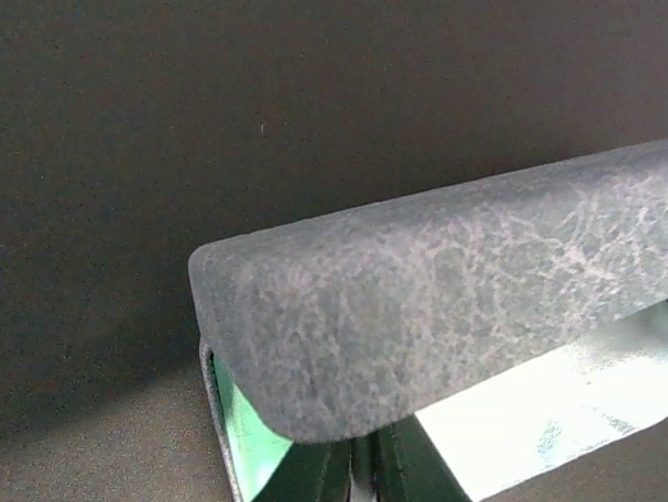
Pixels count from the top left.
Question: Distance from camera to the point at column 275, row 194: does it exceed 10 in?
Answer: no

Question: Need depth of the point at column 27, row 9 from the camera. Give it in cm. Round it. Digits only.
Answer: 11

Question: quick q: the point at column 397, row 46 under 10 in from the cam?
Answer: yes

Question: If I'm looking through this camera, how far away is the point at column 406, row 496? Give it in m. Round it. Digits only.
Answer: 0.06

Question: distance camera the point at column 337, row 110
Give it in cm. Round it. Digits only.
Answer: 13

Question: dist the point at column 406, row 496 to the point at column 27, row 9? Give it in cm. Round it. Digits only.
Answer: 12

